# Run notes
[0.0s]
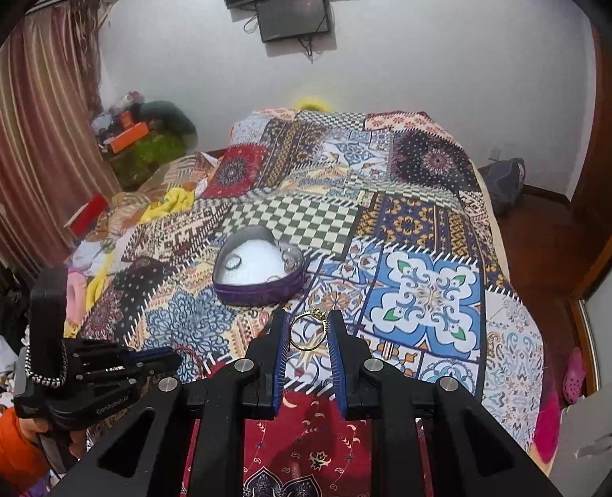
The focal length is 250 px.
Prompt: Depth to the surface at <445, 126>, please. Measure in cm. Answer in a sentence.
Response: It's 120.7 centimetres away.

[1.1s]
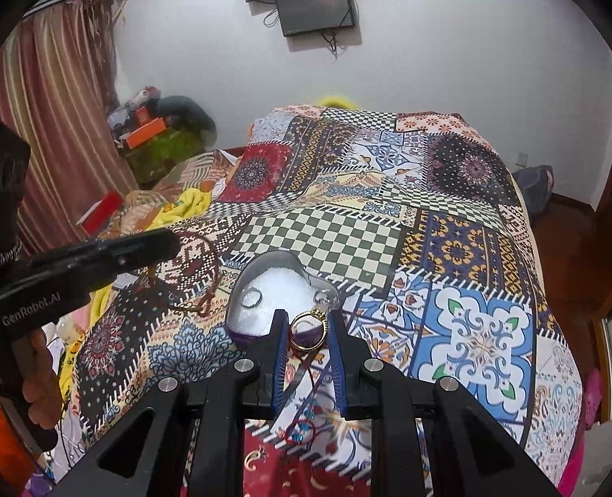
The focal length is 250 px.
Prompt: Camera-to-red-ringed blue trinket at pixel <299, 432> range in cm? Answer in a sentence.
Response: It's roughly 13.9 centimetres from the lens.

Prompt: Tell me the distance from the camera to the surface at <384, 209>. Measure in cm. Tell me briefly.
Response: Maybe 32.1 centimetres.

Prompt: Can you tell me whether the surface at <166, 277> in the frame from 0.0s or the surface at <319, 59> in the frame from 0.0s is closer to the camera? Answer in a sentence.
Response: The surface at <166, 277> in the frame from 0.0s is in front.

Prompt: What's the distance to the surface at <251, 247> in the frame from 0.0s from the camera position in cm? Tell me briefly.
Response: Roughly 29.2 centimetres from the viewpoint.

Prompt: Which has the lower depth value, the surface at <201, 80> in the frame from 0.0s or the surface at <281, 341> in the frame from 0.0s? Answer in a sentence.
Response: The surface at <281, 341> in the frame from 0.0s is the nearer one.

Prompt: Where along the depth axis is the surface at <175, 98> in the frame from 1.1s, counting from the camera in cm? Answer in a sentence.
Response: The camera is 126.7 centimetres from the surface at <175, 98> in the frame from 1.1s.

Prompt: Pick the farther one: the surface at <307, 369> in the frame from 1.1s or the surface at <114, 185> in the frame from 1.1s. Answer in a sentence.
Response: The surface at <114, 185> in the frame from 1.1s is further.

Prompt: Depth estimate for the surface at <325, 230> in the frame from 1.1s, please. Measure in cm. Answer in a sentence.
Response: The surface at <325, 230> in the frame from 1.1s sits about 30.7 centimetres away.

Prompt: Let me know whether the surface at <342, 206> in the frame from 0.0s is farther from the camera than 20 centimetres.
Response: Yes

